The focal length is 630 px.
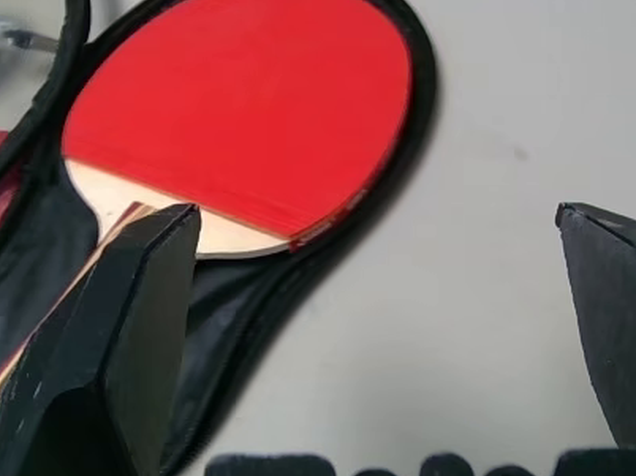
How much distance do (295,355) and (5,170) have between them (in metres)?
0.154

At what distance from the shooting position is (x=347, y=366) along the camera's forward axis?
0.227 m

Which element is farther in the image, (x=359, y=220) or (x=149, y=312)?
(x=359, y=220)

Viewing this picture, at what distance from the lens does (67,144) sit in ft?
0.910

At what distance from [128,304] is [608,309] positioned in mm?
75

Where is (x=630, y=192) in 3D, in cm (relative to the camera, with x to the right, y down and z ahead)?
(12.8, -1.9, 25.1)

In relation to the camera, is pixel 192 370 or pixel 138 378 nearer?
pixel 138 378

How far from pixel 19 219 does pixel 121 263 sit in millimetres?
195

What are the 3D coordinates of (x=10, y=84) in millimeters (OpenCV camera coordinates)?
(-159, -79, 318)

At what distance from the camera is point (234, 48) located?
0.985 ft

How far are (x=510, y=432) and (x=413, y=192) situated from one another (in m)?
0.102

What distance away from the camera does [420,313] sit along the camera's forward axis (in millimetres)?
234

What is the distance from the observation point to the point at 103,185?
0.264 m

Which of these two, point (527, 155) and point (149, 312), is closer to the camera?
point (149, 312)

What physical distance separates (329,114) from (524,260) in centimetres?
10.3

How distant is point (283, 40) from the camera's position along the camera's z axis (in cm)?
30.0

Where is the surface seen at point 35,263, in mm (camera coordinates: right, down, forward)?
(-112, 10, 251)

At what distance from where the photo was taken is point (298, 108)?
0.276m

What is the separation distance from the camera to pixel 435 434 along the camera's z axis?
0.211 m

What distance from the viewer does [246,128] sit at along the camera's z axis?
10.72 inches

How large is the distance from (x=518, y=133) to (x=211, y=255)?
144mm
